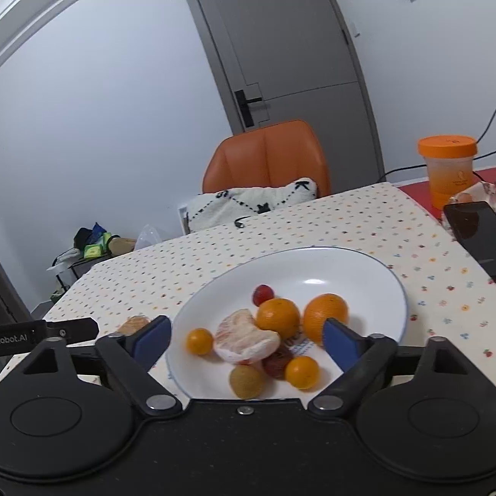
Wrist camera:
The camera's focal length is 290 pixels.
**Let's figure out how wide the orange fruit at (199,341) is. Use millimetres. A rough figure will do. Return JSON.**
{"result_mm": 23}

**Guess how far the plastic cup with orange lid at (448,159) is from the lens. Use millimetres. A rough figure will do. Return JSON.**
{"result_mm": 310}

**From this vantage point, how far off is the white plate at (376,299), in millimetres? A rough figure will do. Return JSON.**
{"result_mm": 223}

